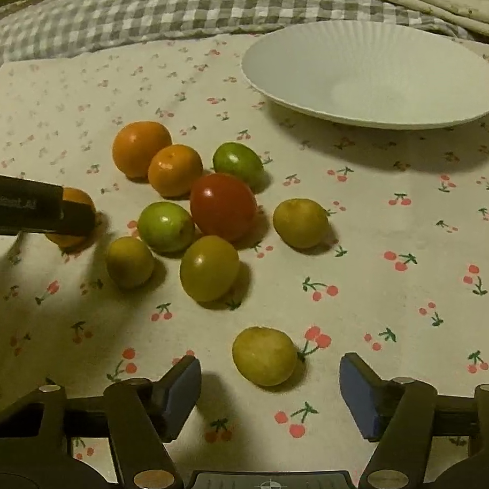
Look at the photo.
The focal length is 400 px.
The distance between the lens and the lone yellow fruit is 15 centimetres.
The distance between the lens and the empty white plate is 33 centimetres.
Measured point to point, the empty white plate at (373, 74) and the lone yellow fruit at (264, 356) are 29 centimetres apart.
